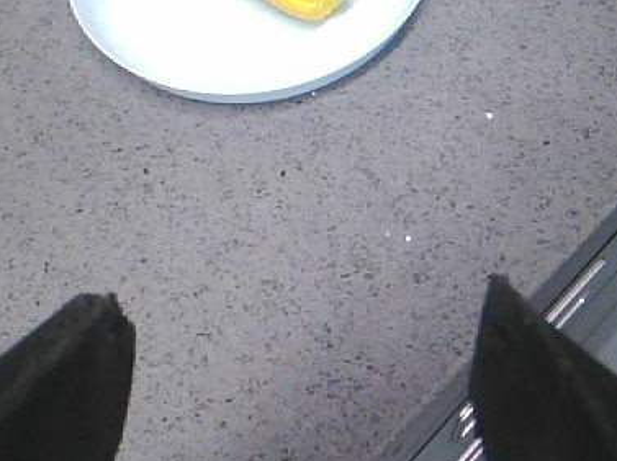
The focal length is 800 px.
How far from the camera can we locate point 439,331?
312 mm

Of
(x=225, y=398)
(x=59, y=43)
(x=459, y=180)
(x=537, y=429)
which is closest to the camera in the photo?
(x=537, y=429)

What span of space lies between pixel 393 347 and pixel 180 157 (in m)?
0.128

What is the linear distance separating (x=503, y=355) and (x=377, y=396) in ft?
0.645

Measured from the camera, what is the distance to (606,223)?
12.98 inches

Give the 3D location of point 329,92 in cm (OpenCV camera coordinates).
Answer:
(1.0, -6.4, 36.8)

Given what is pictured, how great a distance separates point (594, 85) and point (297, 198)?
0.469 ft

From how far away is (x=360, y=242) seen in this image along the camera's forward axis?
0.332m

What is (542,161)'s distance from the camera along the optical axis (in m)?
0.342

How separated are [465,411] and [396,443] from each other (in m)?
0.041

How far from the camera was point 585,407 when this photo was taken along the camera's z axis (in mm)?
88

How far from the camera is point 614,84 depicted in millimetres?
357

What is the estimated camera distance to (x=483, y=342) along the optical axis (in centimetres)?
11.9

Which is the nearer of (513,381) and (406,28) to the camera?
(513,381)

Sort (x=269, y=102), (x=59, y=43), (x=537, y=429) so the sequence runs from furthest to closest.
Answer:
(x=59, y=43)
(x=269, y=102)
(x=537, y=429)

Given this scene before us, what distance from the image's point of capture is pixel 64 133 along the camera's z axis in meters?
0.370

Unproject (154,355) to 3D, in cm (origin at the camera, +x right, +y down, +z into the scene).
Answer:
(-6.0, 4.9, 31.8)

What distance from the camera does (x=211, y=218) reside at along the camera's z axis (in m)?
0.343

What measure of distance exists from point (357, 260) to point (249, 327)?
0.051 m

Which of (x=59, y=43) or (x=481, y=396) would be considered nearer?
(x=481, y=396)

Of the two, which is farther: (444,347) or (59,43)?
(59,43)

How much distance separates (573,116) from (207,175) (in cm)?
16.3

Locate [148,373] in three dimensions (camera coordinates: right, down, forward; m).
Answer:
(-0.062, 0.055, 0.315)
